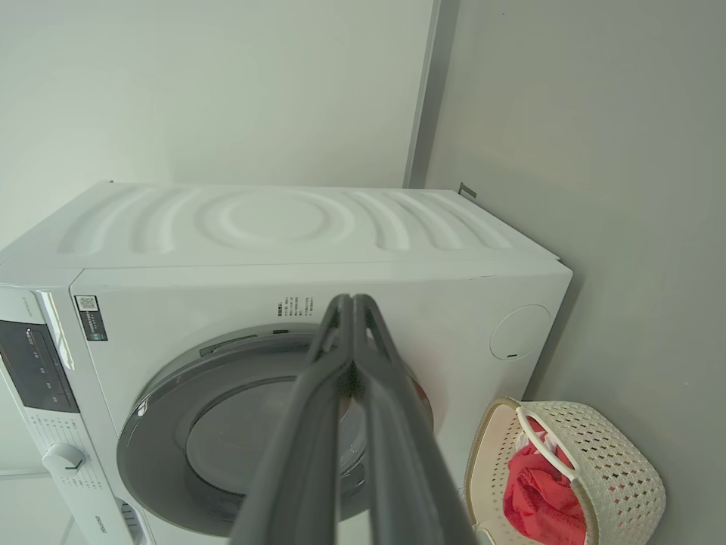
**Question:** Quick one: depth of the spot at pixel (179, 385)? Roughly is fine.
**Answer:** 0.46 meters

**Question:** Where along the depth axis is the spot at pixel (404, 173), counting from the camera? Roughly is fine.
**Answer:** 1.09 meters

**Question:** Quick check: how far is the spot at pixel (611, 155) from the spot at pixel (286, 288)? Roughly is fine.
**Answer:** 0.52 meters

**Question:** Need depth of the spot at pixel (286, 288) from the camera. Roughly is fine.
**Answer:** 0.48 meters

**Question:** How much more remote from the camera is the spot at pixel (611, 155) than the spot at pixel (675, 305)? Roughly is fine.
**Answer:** 0.12 meters

